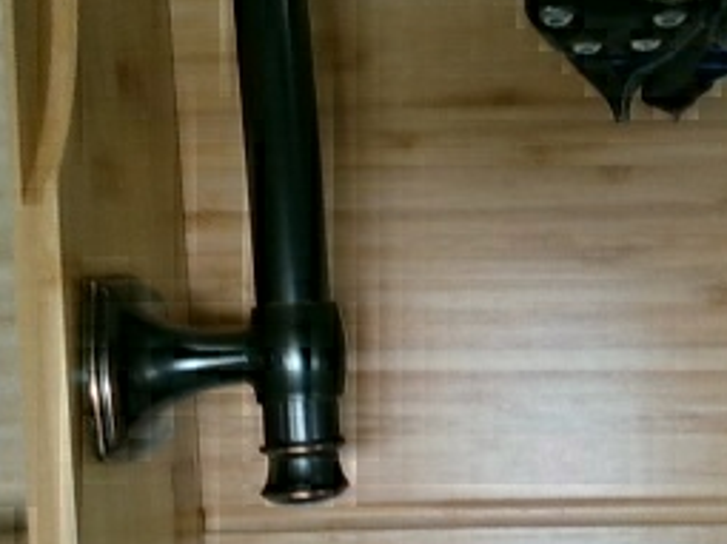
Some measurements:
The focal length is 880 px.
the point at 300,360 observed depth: 25.2 centimetres
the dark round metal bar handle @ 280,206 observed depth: 25.8 centimetres
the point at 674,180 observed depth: 29.9 centimetres
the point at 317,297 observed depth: 25.6 centimetres
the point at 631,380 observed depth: 29.8 centimetres
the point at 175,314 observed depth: 31.1 centimetres
